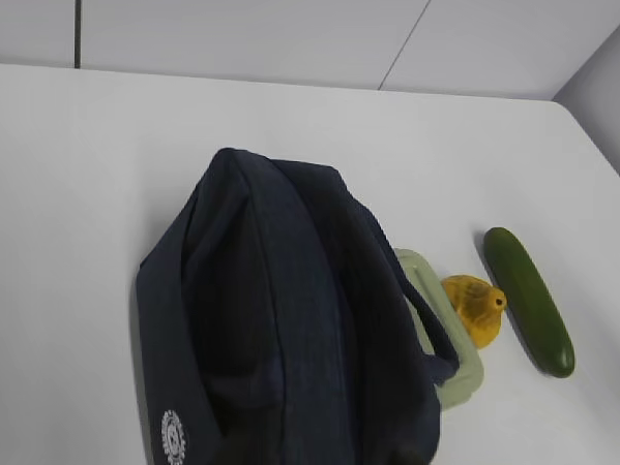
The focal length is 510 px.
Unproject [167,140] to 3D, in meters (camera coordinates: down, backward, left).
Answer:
(-0.098, -0.537, 0.151)

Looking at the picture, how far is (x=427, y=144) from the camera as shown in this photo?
2.198ft

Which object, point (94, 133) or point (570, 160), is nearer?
point (94, 133)

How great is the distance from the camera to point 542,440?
0.489m

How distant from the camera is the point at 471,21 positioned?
2.197 feet

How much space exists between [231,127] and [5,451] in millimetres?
368

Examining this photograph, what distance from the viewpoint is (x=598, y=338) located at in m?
0.581

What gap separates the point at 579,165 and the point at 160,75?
0.597 metres

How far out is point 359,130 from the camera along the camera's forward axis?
642 mm

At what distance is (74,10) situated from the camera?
0.502 m

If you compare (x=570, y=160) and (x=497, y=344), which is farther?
(x=570, y=160)

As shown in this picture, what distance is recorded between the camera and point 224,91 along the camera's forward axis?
60.5 cm

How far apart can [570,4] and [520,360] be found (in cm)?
50.2

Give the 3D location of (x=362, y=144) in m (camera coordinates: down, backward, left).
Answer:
(-0.110, -0.632, -0.066)

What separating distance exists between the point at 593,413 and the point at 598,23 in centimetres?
56.4

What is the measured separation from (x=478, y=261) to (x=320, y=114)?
263mm

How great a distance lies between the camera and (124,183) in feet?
1.613

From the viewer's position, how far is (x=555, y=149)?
756 mm

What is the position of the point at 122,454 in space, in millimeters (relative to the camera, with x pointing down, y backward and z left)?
(159, -373, 134)

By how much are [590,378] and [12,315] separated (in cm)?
55.3

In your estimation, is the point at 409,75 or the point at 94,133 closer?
the point at 94,133
